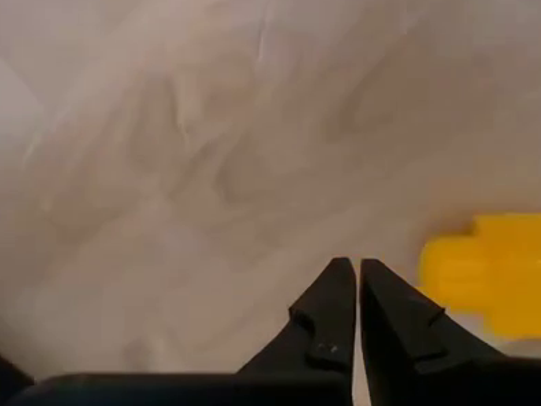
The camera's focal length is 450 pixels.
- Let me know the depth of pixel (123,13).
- Roughly 15.3 cm.
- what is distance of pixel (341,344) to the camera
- Somewhere near 6.5 cm.
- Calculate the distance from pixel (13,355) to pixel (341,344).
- It's about 23.4 cm.
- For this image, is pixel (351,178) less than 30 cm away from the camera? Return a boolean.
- True
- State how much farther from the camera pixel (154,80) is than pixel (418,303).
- I'd say 8.5 cm.
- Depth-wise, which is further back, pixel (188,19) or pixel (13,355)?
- I think pixel (13,355).
